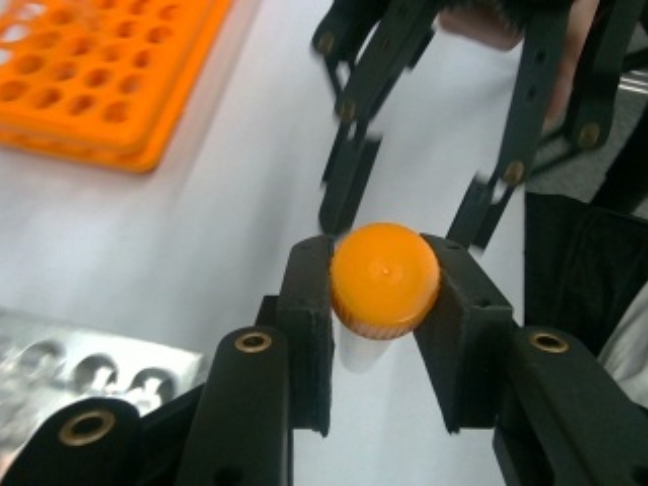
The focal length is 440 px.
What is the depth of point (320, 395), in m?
0.081
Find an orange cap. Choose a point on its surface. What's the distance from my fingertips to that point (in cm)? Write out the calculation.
Where the fingertips would meet: at (371, 272), depth ≈ 11.4 cm
Orange cap: at (385, 272), depth ≈ 8.6 cm
Ahead = object depth - fingertip depth = 8.6 - 11.4 = -2.8 cm
Right of the fingertips ≈ 0.0 cm
Down from the fingertips ≈ -0.2 cm
Distance = √(ahead² + right² + down²) = √((-2.8)² + 0.0² + (-0.2)²) = 2.8 cm
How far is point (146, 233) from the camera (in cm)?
28.0
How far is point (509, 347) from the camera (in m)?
0.073
